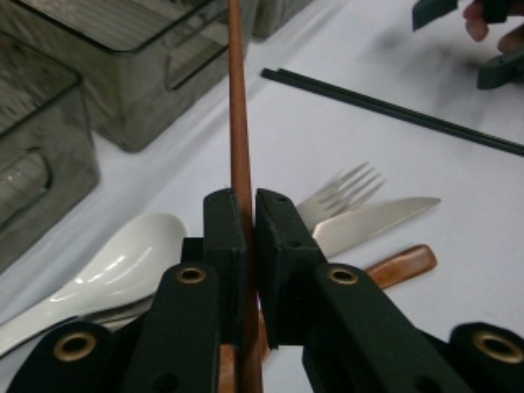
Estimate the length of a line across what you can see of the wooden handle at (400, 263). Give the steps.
Real span ≈ 1.5 cm
Edge pixels: (396, 253), (407, 279)
Span in the image = √((407 − 396)² + (279 − 253)²) = 28 px
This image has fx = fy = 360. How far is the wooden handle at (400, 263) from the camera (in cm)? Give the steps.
Depth = focal length × real span ÷ span in the image = 360 × 1.5 ÷ 28 = 19.3 cm
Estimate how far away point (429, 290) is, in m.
0.207
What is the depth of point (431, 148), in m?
0.276
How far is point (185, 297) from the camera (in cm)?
6.4
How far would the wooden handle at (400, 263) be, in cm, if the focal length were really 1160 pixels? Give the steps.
Depth = focal length × real span ÷ span in the image = 1160 × 1.5 ÷ 28 = 62.1 cm
